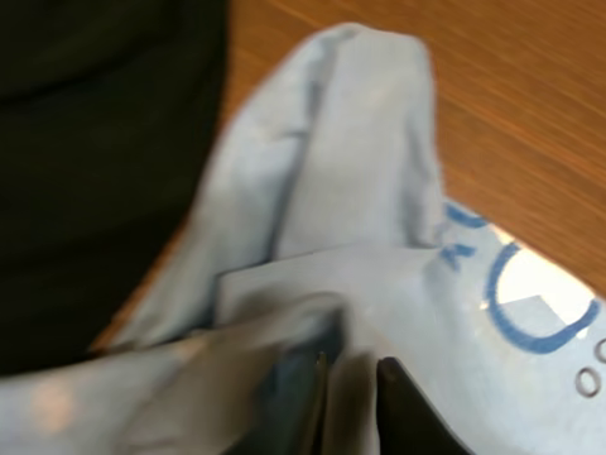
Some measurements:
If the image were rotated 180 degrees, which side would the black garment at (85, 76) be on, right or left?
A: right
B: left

A: right

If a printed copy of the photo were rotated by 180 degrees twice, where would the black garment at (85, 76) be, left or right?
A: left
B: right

A: left

